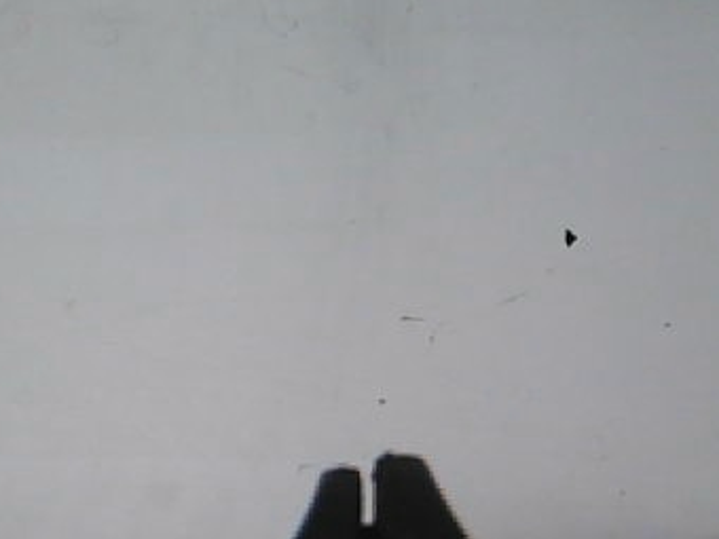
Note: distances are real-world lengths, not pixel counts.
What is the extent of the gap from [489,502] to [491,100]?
0.432 ft

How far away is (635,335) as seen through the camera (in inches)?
12.93

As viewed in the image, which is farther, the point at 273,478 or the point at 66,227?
the point at 66,227

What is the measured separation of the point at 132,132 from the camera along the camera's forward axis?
34.7cm

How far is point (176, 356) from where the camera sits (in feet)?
1.078

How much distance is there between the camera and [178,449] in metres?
0.321

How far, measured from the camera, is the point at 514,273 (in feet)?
1.094

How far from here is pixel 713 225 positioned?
0.337 m

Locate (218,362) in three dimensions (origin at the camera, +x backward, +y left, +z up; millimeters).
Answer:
(-328, 44, -29)

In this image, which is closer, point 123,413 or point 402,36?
point 123,413

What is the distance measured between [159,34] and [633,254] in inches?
6.89

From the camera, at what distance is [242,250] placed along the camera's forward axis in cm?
33.7

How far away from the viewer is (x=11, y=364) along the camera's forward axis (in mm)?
328

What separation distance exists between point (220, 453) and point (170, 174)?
93mm

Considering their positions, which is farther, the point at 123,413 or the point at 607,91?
the point at 607,91

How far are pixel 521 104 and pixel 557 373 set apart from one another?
0.299 ft

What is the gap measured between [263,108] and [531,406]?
5.19 inches

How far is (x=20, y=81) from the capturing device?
0.352 m

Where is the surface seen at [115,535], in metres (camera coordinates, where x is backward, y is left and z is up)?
(-0.315, 0.073, -0.080)

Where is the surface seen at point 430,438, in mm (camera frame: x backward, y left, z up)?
(-321, -22, -52)

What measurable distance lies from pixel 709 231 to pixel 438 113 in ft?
0.315
